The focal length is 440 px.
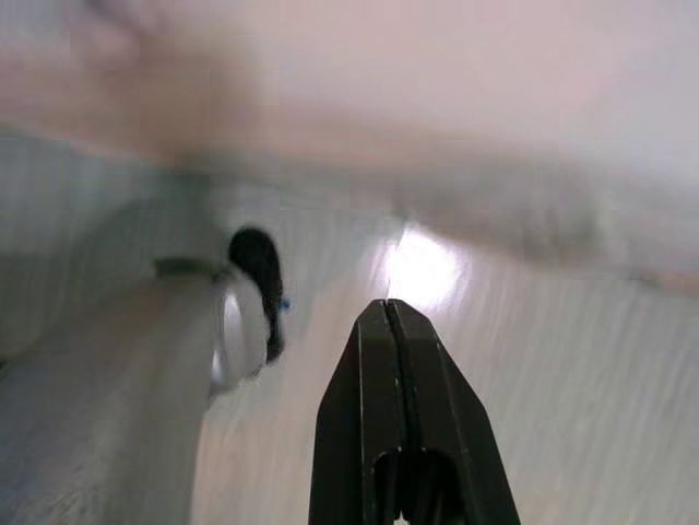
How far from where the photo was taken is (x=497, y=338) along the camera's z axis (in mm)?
612

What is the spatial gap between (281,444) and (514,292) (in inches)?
15.39

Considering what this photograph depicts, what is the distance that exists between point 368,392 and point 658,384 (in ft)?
2.353

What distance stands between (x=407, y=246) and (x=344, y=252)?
0.087 metres

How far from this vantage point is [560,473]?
0.644 m

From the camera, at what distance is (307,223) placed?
0.599 metres

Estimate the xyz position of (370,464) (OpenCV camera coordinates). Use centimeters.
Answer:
(0.3, 3.0, 6.3)

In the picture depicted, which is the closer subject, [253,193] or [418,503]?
[418,503]

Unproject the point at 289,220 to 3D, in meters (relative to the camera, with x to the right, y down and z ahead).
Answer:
(-0.081, -0.052, 0.598)

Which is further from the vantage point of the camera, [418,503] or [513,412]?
[513,412]

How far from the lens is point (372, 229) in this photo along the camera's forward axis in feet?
1.970

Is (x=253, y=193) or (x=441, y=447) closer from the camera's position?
(x=441, y=447)

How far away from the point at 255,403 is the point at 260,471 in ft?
0.335

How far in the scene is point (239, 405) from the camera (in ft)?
2.026

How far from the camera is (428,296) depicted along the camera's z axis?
0.614 meters

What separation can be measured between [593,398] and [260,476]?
0.490 m

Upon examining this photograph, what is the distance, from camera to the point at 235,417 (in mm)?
619

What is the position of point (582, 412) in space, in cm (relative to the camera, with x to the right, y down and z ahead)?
(33.7, 22.2, 63.0)

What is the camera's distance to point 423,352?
82mm

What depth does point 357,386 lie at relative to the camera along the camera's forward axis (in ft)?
0.250

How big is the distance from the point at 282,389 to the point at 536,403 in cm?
36.3
